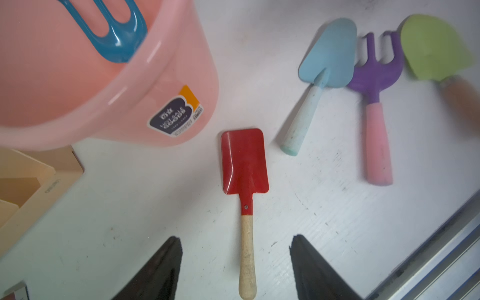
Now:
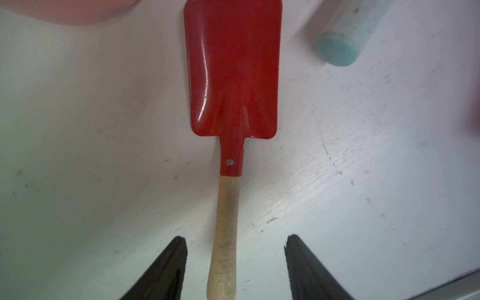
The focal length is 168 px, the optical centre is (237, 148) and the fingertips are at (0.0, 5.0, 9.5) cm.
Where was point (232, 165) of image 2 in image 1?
[247, 209]
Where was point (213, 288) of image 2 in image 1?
[243, 284]
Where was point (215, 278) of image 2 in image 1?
[244, 277]
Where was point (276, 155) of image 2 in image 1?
[271, 201]
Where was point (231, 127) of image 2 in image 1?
[245, 187]
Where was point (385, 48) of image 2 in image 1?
[313, 145]
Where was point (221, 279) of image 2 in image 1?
[247, 277]
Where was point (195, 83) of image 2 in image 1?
[225, 167]
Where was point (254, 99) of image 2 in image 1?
[255, 172]
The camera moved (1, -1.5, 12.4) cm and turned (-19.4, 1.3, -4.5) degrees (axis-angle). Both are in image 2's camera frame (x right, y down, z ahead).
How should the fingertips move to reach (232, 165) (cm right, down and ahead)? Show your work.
Match in image 1: (247, 209)
Lens distortion: small, but non-square pixels can throw off triangulation
Estimated depth ≈ 12.6 cm
Right of the camera = (x - centre x) * depth / focal length = (232 - 237) * 12.6 / 168 = -0.4 cm
Down from the camera = (y - centre y) * depth / focal length = (165 - 148) * 12.6 / 168 = 1.3 cm
Offset = (right, down, depth) - fingertips = (-0.4, 1.3, 12.6) - (0.0, 5.0, 9.5) = (-0.4, -3.7, 3.1) cm
Between the fingers? no
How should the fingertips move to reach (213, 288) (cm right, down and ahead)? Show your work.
Match in image 1: (243, 284)
Lens distortion: small
Without the rotation = (243, 284) rotated by (19.4, -1.3, 4.5) degrees = (232, 208)
Parallax in y = 208 - 288 = -80 px
Pixels from centre = 208 - 148 = 60 px
Depth = (focal length * move down - pixels from centre * move ahead) / parallax = (168 * (-1.5) - 60 * 12.4) / (-80) = (-252 - 744) / (-80) = -996 / (-80) = 12.4 cm
Right of the camera ≈ -1.7 cm
Down from the camera ≈ 9.7 cm
Offset = (right, down, depth) - fingertips = (-1.7, 9.7, 12.4) - (0.0, 5.0, 9.5) = (-1.7, 4.7, 2.9) cm
Between the fingers? no
